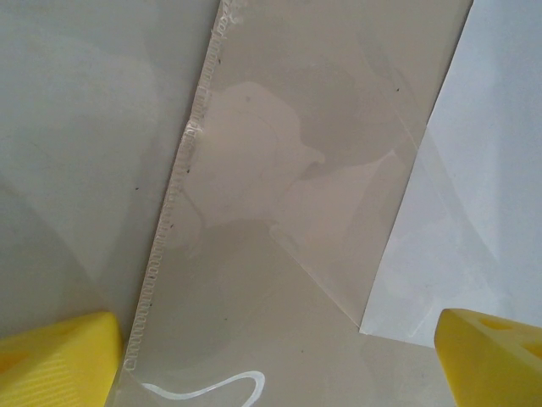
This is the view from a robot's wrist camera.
### Can you tell me which is farther away, the surface at (13, 281) or the surface at (409, 239)? Answer in a sentence.
Comparing the surface at (409, 239) and the surface at (13, 281), the more distant object is the surface at (409, 239).

### What is the distance between the camera and the surface at (95, 384)? Answer in a sentence.
From the lens, the surface at (95, 384) is about 0.082 metres away.

### Could you estimate how far the surface at (202, 67) is from the camera? Answer in a sentence.
The surface at (202, 67) has a depth from the camera of 0.094 metres.

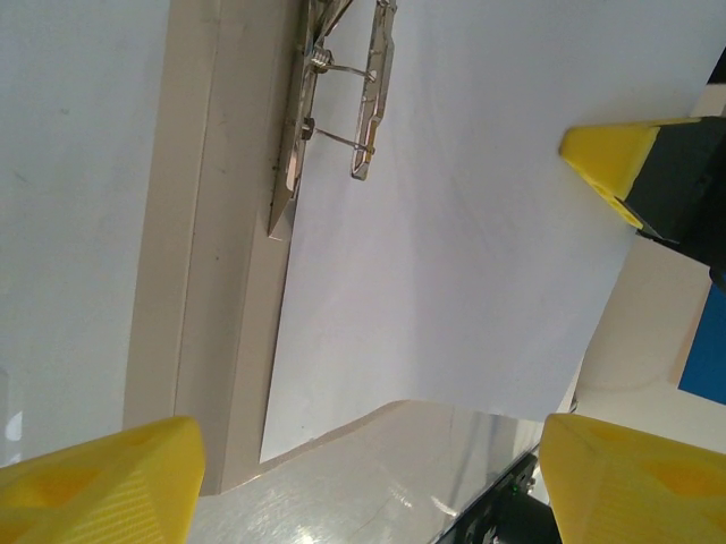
### Can you tell me which is farther away, the surface at (480, 485) or the surface at (285, 406)? Answer in a sentence.
Comparing the surface at (285, 406) and the surface at (480, 485), the more distant object is the surface at (480, 485).

### What is the distance between the camera and the surface at (632, 196)? Answer in a sentence.
From the lens, the surface at (632, 196) is about 0.211 metres away.

### Could you estimate how far the surface at (327, 307) is from the camera? Answer in a sentence.
The surface at (327, 307) has a depth from the camera of 0.205 metres.

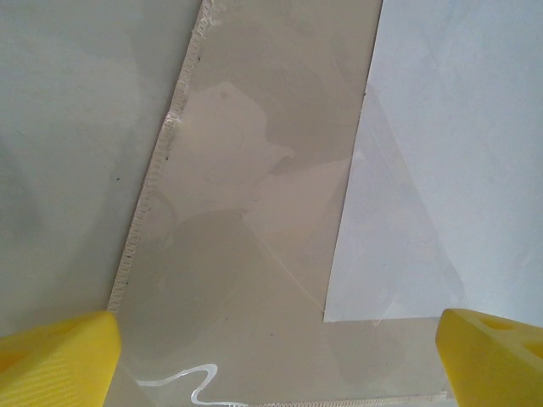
### Can you tell me which is farther away, the surface at (100, 154) or the surface at (420, 56)? Answer in a sentence.
Comparing the surface at (420, 56) and the surface at (100, 154), the more distant object is the surface at (420, 56).

### What is the distance between the camera and the surface at (288, 285)? Answer in a sentence.
From the lens, the surface at (288, 285) is about 0.131 metres away.

### Could you estimate how far the surface at (421, 74) is from the camera? Answer in a sentence.
The surface at (421, 74) has a depth from the camera of 0.155 metres.

